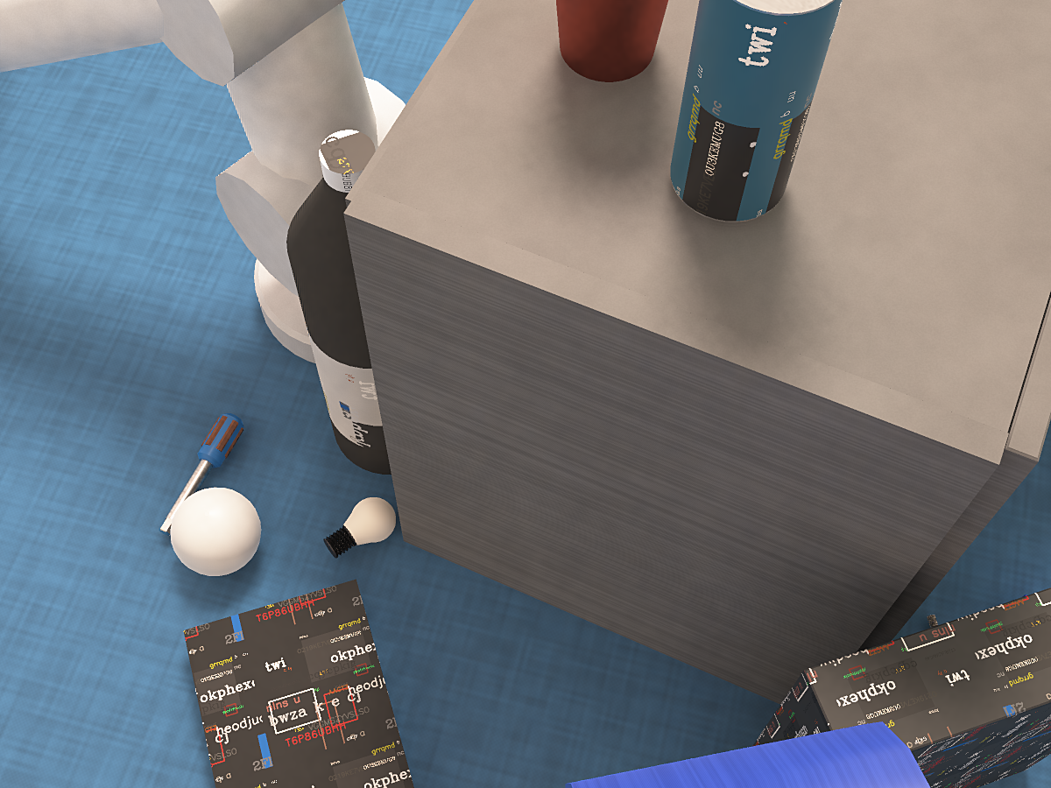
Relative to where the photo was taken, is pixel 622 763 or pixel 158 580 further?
pixel 158 580

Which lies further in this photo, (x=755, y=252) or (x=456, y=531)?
(x=456, y=531)

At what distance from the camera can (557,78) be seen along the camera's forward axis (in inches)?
24.56

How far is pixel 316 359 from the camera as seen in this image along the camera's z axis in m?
0.844

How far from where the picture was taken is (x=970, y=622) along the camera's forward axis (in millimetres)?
617

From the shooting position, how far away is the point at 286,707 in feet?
2.730

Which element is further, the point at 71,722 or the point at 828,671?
the point at 71,722

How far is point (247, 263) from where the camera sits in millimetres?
1033

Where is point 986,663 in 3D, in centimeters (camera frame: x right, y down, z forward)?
(21.6, 12.6, 60.7)

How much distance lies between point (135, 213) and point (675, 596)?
1.831 feet

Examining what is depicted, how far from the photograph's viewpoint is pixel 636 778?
446 millimetres

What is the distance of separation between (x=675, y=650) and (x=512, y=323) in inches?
13.86

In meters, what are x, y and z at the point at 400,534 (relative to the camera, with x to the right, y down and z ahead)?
(-0.089, 0.100, 0.922)

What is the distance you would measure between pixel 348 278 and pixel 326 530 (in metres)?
0.253

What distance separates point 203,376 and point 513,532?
307 mm

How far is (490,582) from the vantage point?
0.906 metres

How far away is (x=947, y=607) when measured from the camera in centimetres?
90.1
